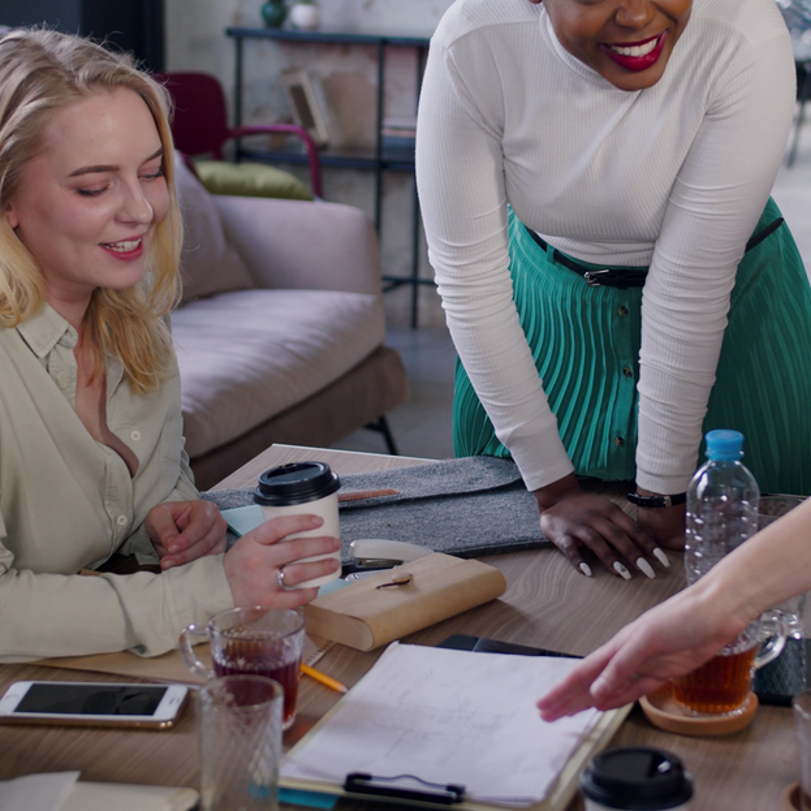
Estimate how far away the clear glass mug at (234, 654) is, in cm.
116.4
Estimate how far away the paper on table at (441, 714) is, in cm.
113.3
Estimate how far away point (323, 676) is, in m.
1.236
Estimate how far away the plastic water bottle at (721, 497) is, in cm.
149.4
